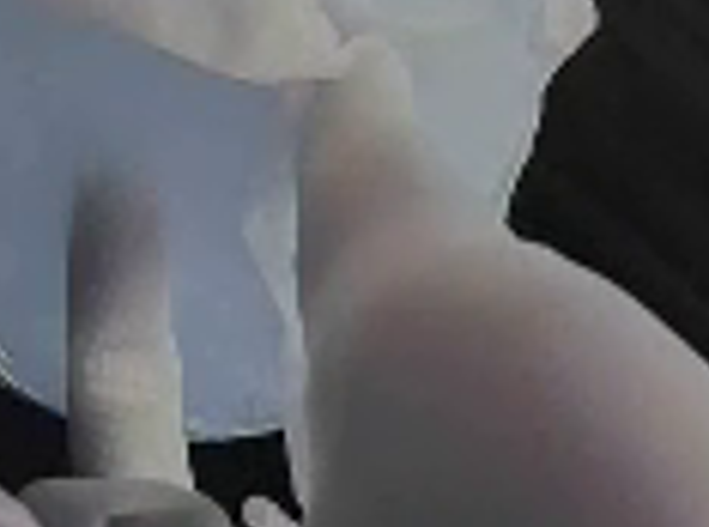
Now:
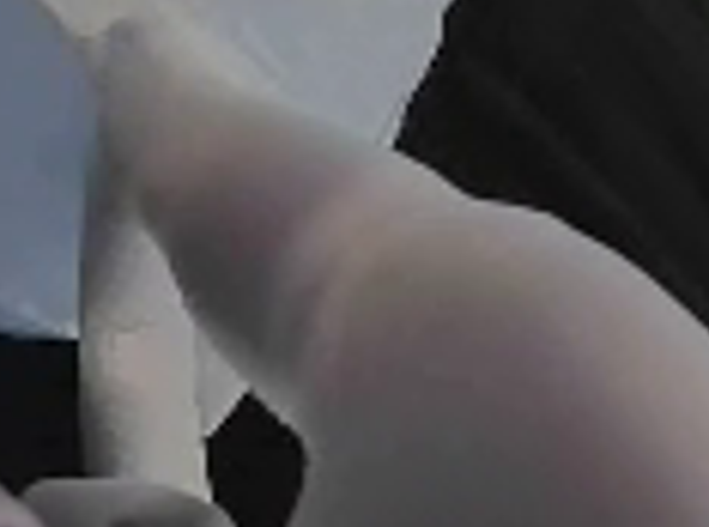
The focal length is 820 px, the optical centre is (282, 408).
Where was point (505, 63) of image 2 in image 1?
[559, 157]
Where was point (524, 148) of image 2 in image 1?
[581, 239]
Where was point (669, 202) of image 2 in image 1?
out of view
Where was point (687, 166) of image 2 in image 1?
out of view
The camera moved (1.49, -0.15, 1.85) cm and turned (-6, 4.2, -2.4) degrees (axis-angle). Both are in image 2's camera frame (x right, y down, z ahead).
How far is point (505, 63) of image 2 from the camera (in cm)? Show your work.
Same point in image 1: (559, 157)
Lens distortion: too large to triangulate
Depth ≈ 101.8 cm
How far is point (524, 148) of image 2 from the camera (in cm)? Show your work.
Same point in image 1: (581, 239)
Lens distortion: too large to triangulate
Depth ≈ 100.1 cm
